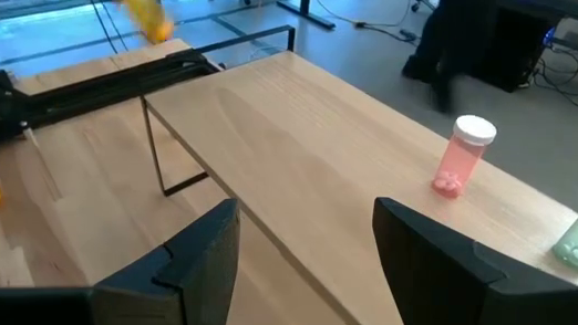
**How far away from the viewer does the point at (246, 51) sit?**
about 2.59 metres

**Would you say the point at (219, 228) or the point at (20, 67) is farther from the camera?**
the point at (20, 67)

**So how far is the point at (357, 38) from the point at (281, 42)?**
about 0.63 metres

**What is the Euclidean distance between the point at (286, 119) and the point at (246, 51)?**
about 2.39 metres

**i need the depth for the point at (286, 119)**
about 0.35 metres

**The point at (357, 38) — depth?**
about 2.90 metres

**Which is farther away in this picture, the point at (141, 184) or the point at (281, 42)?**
the point at (281, 42)

